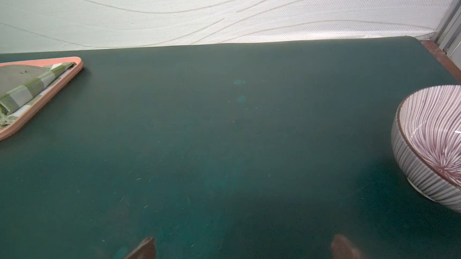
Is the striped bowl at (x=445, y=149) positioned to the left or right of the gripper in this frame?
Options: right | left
right
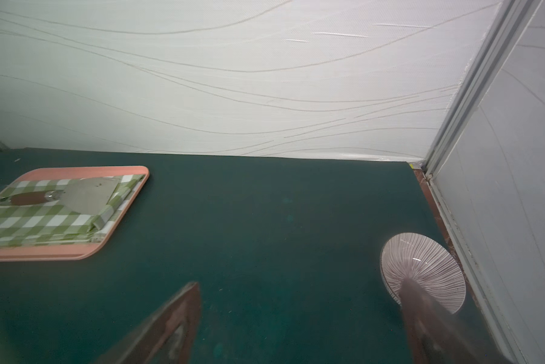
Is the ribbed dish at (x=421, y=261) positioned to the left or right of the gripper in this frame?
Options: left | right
right
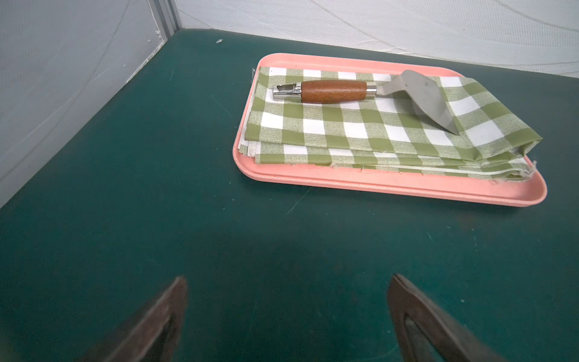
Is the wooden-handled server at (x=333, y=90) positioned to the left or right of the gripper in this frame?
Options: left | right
right
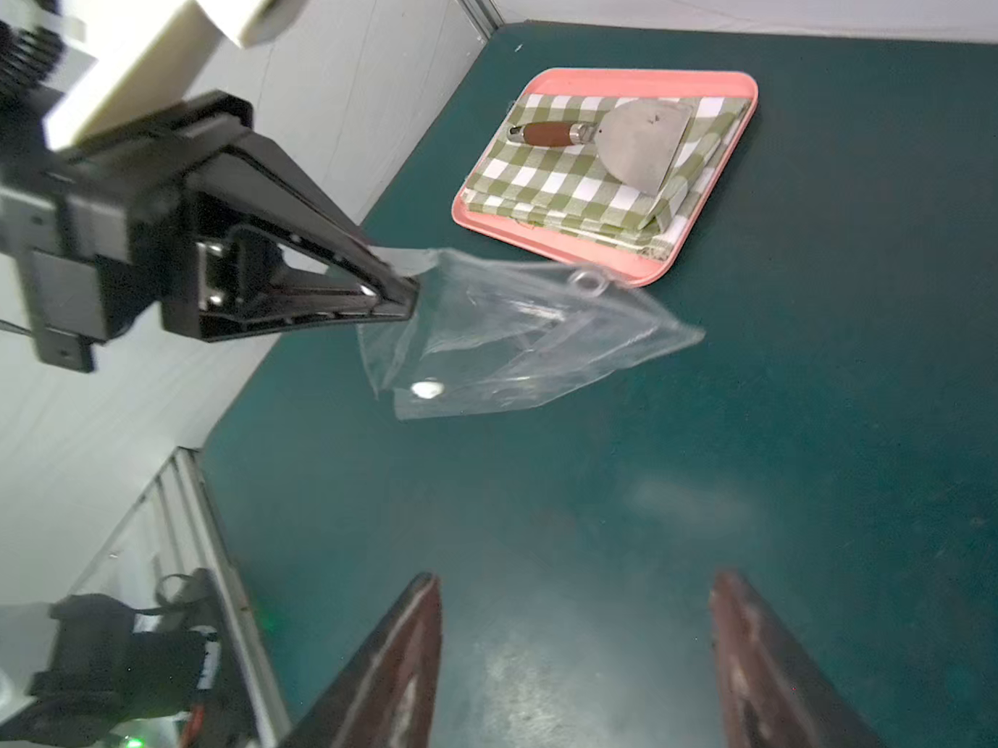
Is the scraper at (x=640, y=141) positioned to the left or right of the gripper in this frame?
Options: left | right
right
